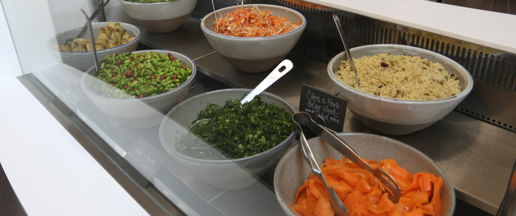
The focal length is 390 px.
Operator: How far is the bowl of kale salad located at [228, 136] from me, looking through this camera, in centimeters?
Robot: 80.9 cm
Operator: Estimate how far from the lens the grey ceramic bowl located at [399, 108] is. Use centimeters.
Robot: 78.9 cm
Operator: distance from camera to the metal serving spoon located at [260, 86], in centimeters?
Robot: 95.8 cm
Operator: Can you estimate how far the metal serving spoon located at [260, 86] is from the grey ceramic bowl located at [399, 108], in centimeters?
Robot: 32.9 cm
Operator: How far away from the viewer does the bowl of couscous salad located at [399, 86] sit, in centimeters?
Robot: 86.3 cm
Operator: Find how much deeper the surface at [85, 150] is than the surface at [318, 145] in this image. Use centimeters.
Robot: 29.5 cm
